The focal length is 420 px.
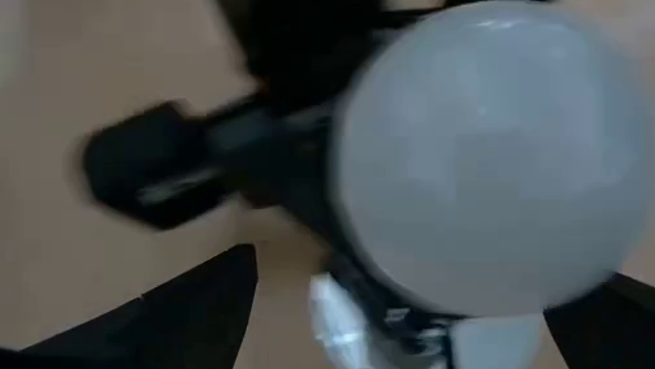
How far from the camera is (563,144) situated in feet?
0.21

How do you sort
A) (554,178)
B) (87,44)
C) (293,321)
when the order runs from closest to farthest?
1. (554,178)
2. (293,321)
3. (87,44)

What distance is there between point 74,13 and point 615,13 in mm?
368

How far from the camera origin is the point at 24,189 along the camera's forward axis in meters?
0.24

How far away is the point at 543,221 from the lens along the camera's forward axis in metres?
0.07

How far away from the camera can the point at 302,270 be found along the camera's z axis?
0.22 metres

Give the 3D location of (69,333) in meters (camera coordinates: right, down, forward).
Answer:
(-0.038, 0.022, 0.065)

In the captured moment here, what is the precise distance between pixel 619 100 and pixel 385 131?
38 mm

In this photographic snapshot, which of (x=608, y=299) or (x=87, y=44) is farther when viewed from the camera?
(x=87, y=44)

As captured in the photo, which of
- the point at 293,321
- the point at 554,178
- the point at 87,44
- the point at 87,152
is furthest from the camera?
the point at 87,44

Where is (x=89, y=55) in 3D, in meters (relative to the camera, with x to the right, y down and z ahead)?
(-0.154, -0.084, 0.284)

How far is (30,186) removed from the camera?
0.24 m

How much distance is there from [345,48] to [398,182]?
0.332 feet

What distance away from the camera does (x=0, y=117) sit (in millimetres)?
266

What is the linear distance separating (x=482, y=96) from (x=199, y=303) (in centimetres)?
6.0

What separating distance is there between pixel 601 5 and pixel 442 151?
289mm

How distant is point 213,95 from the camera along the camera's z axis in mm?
263

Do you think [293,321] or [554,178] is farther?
[293,321]

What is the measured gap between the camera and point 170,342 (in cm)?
6.8

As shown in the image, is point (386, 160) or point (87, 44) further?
point (87, 44)

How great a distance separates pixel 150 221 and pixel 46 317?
102 mm

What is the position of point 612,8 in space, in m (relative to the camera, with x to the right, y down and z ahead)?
(0.192, -0.118, 0.270)

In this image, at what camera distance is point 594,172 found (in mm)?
63
